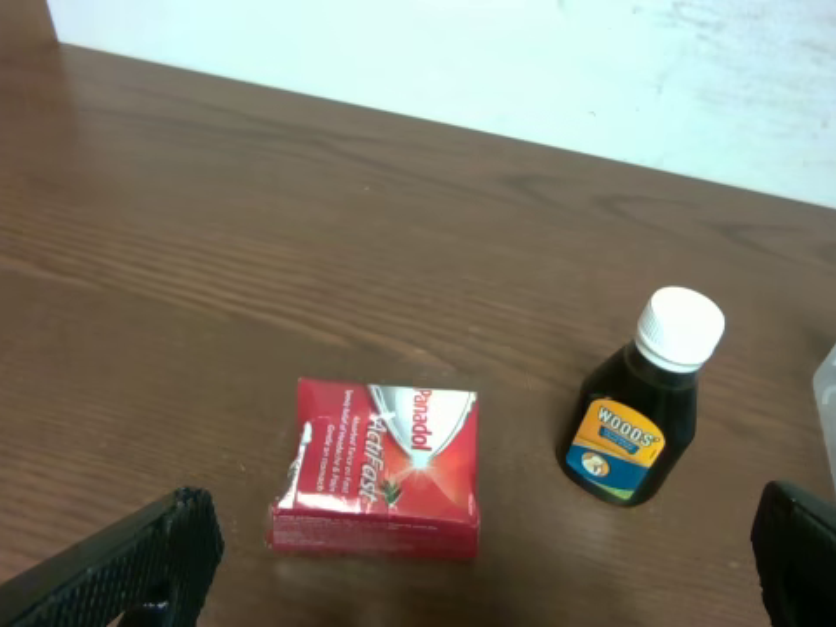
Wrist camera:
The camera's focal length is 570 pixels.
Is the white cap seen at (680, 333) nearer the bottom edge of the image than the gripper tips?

No.

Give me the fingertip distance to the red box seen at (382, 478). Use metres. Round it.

My estimate: 0.15 metres.

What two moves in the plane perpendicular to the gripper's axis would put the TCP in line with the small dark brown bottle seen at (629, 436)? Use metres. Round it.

It's 0.07 metres to the right and 0.08 metres down.

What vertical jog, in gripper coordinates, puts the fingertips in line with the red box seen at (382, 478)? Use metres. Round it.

The TCP, moving up or down in the gripper's own frame to center on the red box seen at (382, 478), needs to go 0.09 metres down.

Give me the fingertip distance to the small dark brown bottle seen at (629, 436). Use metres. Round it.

My estimate: 0.17 metres.

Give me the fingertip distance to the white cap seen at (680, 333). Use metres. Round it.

My estimate: 0.15 metres.

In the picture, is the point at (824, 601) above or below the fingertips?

In the picture, the point at (824, 601) is below the fingertips.

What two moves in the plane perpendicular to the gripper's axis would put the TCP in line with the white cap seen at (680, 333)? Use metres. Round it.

The in-plane displacement from the gripper axis to the white cap seen at (680, 333) amounts to 0.08 metres to the right and 0.03 metres down.

